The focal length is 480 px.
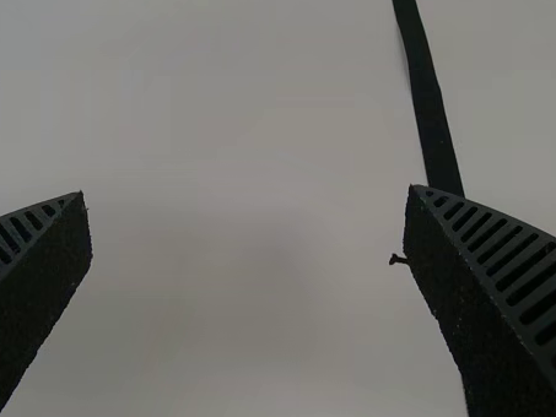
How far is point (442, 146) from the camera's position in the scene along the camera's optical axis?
0.360 m

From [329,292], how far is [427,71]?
0.755 feet

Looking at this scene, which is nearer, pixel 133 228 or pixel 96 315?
pixel 96 315

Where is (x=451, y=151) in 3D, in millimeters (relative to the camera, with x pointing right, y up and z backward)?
(128, 42, -357)

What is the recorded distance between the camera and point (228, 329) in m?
0.273

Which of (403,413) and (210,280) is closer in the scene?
(403,413)

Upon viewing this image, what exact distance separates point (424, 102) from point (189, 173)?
196 millimetres

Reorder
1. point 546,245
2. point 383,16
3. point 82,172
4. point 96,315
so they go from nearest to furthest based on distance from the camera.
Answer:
point 546,245 < point 96,315 < point 82,172 < point 383,16

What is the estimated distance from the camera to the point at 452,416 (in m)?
0.248

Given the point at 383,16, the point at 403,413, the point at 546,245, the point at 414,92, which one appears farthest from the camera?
the point at 383,16

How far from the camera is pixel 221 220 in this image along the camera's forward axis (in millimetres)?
317

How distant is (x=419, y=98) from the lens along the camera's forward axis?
1.284ft

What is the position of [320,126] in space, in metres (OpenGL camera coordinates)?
(0.033, 0.063, -0.371)

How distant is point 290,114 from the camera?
0.378 metres

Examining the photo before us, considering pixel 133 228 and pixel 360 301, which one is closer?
pixel 360 301

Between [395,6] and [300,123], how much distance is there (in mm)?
192

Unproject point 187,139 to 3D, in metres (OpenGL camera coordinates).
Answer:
(-0.068, 0.052, -0.361)

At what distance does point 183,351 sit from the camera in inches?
10.43

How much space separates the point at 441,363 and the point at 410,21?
1.076 feet

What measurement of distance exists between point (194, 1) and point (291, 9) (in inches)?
3.76

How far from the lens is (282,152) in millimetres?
354

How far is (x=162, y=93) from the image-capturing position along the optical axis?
39.0 centimetres

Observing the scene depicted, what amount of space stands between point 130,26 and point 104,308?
0.933 ft
